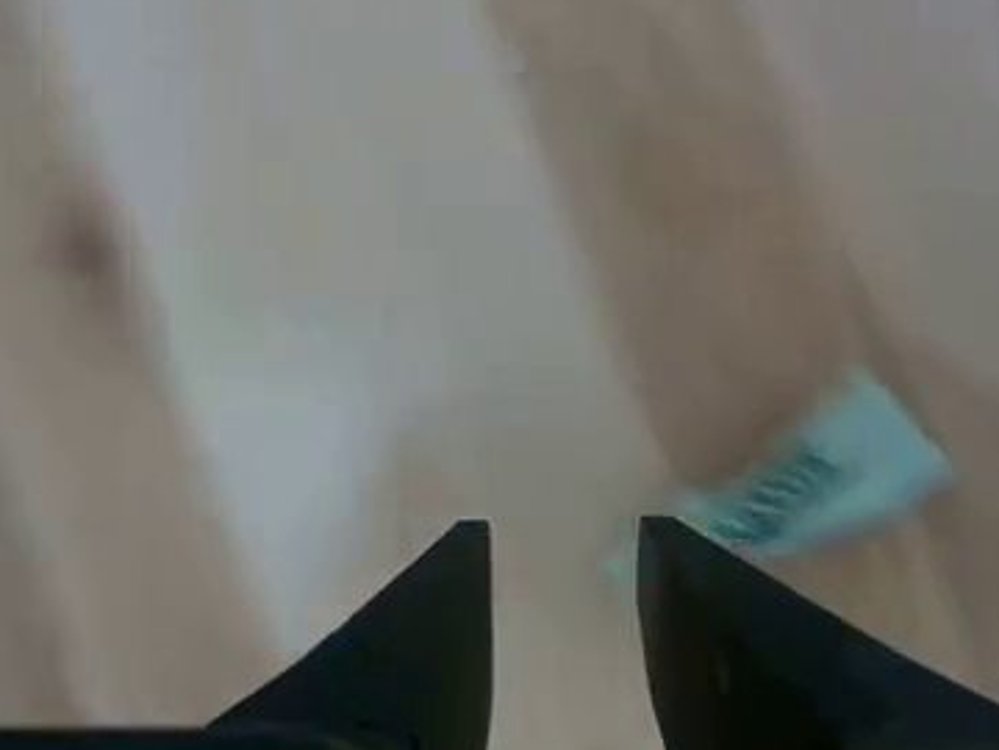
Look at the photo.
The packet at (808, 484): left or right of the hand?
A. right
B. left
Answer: A.
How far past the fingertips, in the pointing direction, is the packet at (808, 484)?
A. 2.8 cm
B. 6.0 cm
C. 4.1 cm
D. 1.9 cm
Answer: B.
